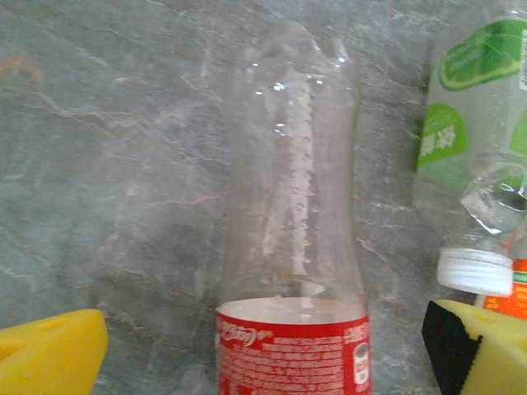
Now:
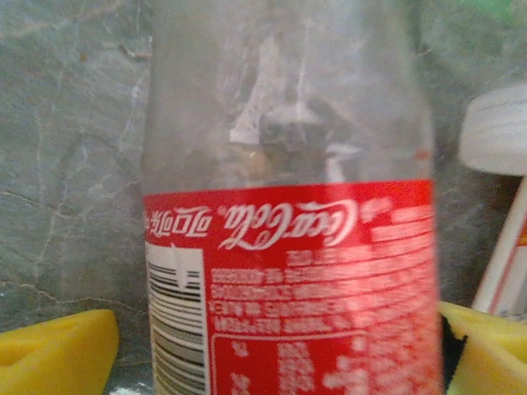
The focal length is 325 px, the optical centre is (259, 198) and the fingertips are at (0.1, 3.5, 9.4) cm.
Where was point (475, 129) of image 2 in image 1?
[446, 268]
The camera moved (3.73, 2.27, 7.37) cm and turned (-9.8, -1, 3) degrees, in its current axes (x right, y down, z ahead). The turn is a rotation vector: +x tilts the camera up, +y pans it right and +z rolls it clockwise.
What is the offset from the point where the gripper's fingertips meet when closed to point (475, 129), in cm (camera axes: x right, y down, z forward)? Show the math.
In image 1: (446, 268)
Lens distortion: small
With the camera's turn undone = (446, 268) rotated by (9.8, 1, -3) degrees = (452, 202)
Shift in y = 202 − 129 = 73 px
Pixels from centre = 202 − 198 = 4 px
Depth = (focal length × move down − pixels from centre × move ahead) / shift = (325 × 2.27 − 4 × 7.37) / 73 = (737.75 − 29.48) / 73 = 708.27 / 73 = 9.7 cm
Right of the camera = (x − centre x) × depth / focal length = (475 − 259) × 9.7 / 325 = 6.4 cm
Down from the camera = (y − centre y) × depth / focal length = (129 − 198) × 9.7 / 325 = -2.1 cm
Offset = (right, down, depth) − fingertips = (6.4, -2.1, 9.7) − (0.1, 3.5, 9.4) = (6.3, -5.6, 0.3) cm
Between the fingers? no
